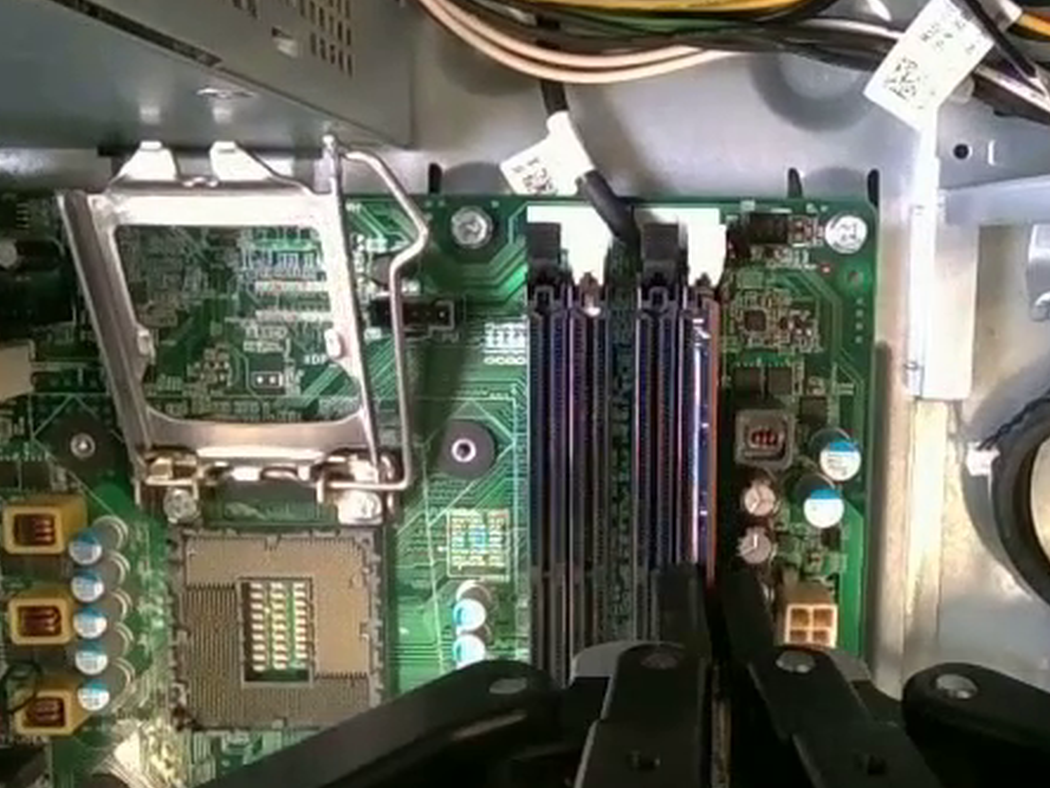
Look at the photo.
In terms of the image's left and right, which way does the ram go to reach the square processor socket?
left
On screen, must the ram move down or up to reach the square processor socket?
down
Quick check: is the square processor socket too wide for fingers that open to 3 inches? (yes/no)
no
